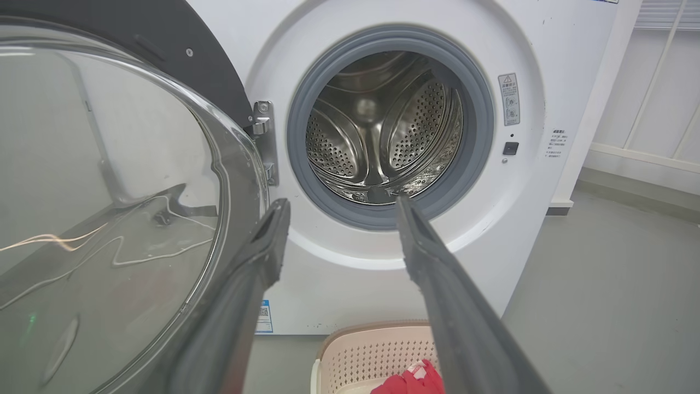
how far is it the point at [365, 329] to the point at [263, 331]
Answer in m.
0.255m.
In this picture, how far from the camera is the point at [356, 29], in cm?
37.6cm.
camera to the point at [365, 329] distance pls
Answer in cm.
51.5cm.
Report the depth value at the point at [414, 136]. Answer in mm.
823mm.
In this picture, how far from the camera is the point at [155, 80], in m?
0.216m.
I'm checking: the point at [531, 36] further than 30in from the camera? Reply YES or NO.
NO.
